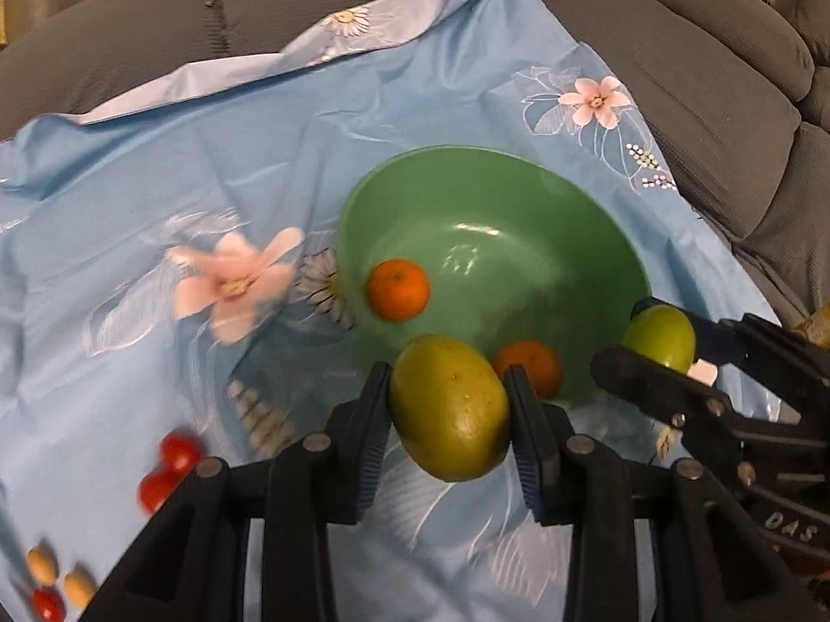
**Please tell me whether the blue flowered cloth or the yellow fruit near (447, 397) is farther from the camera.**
blue flowered cloth

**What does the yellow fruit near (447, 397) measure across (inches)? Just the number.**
1.3

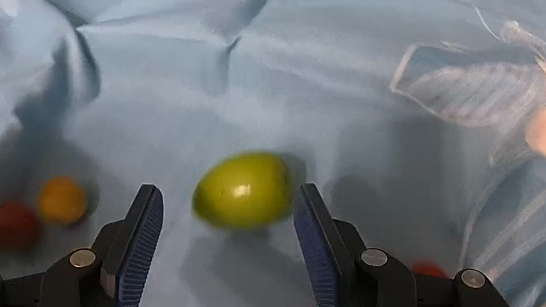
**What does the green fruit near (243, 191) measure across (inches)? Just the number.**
1.6

